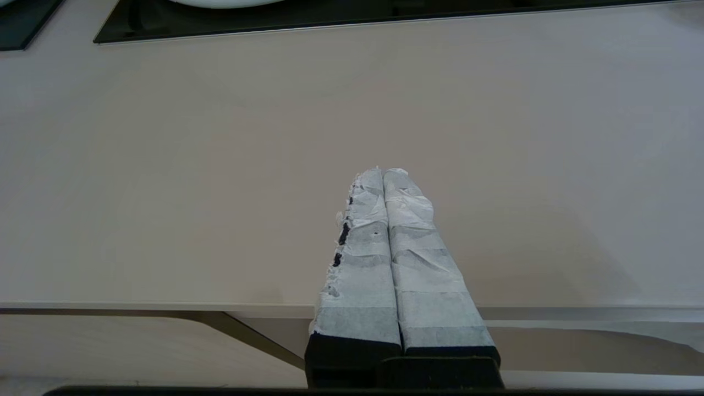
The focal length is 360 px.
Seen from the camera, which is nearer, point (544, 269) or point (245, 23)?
point (544, 269)

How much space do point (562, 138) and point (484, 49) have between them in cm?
11.7

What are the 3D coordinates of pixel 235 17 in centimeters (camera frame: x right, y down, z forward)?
(-12.5, -19.7, 37.7)

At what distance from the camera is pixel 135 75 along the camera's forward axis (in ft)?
1.149

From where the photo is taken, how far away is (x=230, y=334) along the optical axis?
0.227m

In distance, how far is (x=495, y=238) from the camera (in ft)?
0.723

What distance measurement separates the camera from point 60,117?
0.326 meters

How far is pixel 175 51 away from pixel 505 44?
1.067 feet

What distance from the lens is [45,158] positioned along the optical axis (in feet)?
0.979

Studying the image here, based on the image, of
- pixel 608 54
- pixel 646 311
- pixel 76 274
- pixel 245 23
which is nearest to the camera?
pixel 646 311

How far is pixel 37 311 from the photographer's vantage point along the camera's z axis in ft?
0.738

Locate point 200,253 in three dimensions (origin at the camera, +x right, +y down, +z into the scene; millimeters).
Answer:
(-100, 33, 234)

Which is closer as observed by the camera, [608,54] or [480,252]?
[480,252]

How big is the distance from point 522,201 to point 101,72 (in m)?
0.408

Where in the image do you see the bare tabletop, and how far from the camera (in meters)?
[165,165], 0.281 meters

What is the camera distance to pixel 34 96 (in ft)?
1.137

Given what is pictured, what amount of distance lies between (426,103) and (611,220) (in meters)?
0.154

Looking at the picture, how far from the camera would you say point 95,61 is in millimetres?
370
